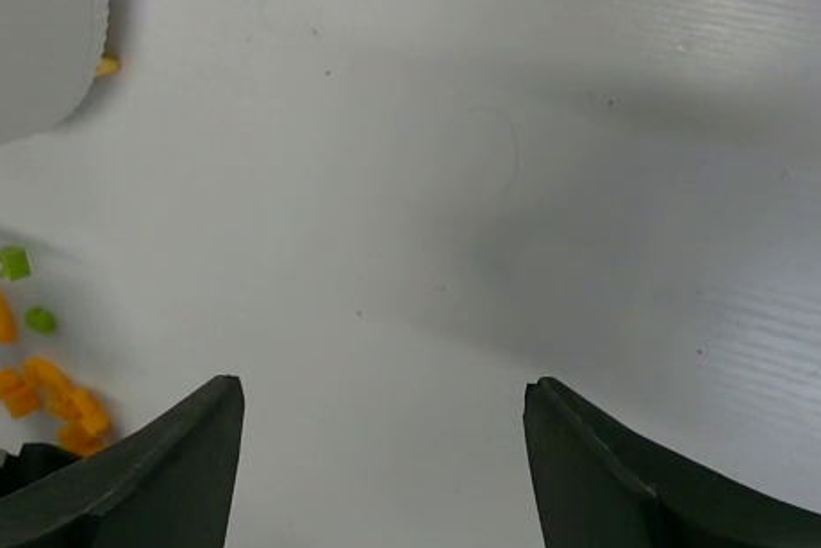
1. If the right side of the image is trimmed away right up to the gripper, is the green lego at pixel (15, 261) removed?
No.
2. If a spotlight crossed the photo starting at the right edge, would it light the smaller green brick at pixel (38, 320) after or before lighting the centre?
After.
